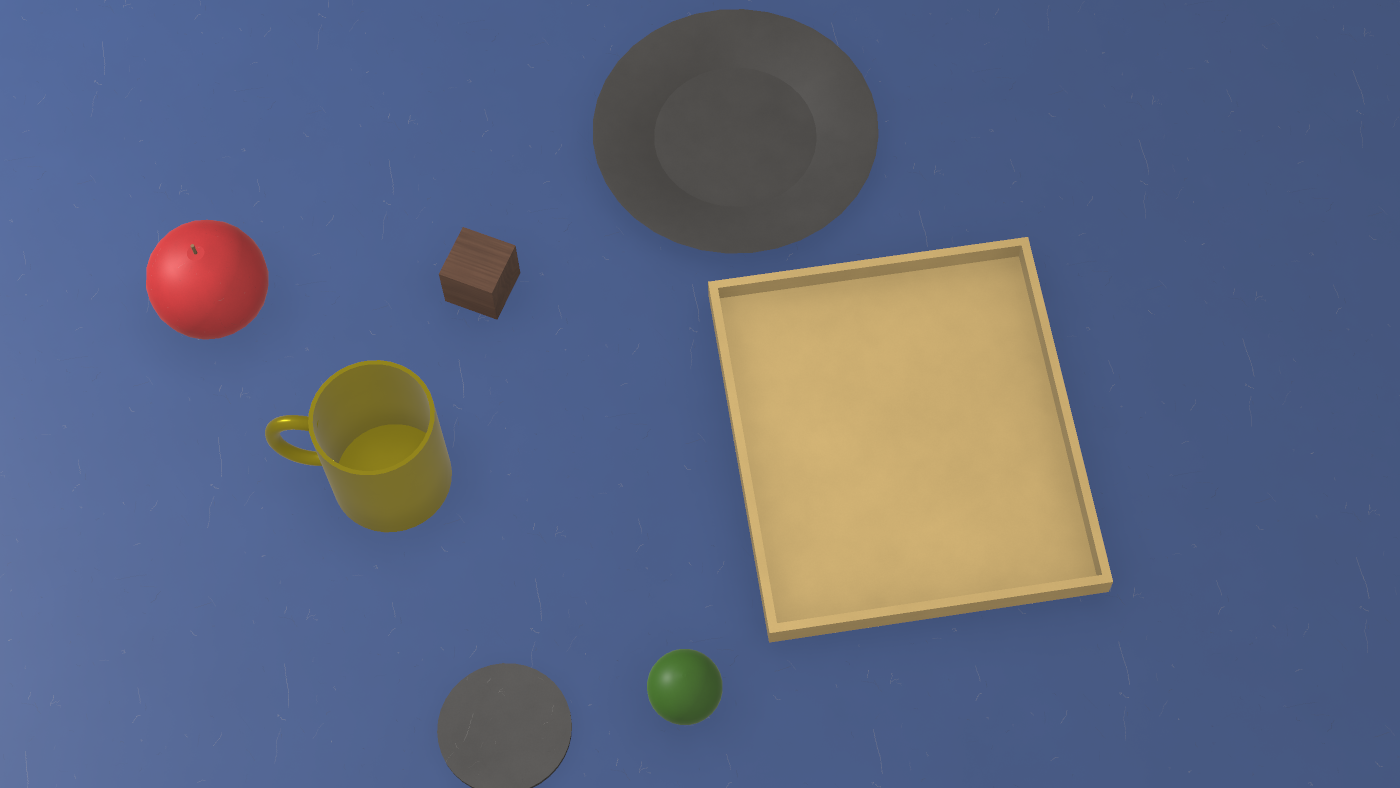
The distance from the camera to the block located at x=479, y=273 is 1.6 m.
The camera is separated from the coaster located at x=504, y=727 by 1.5 m.
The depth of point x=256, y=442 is 1.5 m.
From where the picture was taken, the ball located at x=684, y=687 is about 1.4 m away.
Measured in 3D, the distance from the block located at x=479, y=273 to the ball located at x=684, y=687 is 0.3 m.
